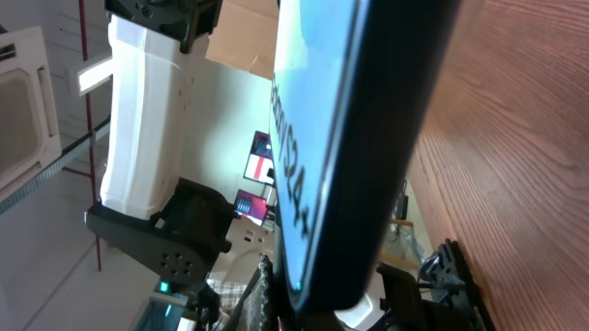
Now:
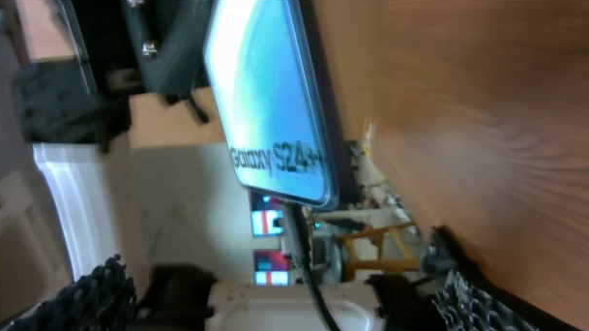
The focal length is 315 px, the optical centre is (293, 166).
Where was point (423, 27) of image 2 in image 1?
[528, 39]
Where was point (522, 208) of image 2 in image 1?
[561, 259]
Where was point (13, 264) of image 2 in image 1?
[11, 116]
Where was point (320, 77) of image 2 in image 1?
moved
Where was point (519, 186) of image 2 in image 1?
[569, 238]
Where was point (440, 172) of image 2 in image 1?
[478, 191]
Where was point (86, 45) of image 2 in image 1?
moved
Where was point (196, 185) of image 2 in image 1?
[207, 107]
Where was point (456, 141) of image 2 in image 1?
[512, 168]
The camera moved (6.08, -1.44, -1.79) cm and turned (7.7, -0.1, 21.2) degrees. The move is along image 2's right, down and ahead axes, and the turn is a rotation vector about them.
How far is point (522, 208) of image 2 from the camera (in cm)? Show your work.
Same point in image 1: (561, 259)
Lens distortion: small
With the camera's turn undone = (561, 259) rotated by (-7.7, 0.1, -21.2) degrees = (593, 197)
Disparity in x = 593 - 522 = 71 px
Pixels from centre = 593 - 293 = 300 px
Depth = (focal length × move right - pixels from centre × move ahead) / disparity = (315 × 6.08 - 300 × (-1.79)) / 71 = (1915.2 - (-537)) / 71 = 2452.2 / 71 = 34.5 cm
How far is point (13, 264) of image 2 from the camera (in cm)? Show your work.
Same point in image 1: (11, 116)
Lens distortion: small
With the camera's turn undone = (11, 116) rotated by (-7.7, 0.1, -21.2) degrees = (18, 264)
Disparity in x = 18 - 13 = 5 px, too small to triangulate
Estimated depth ≈ 271.8 cm
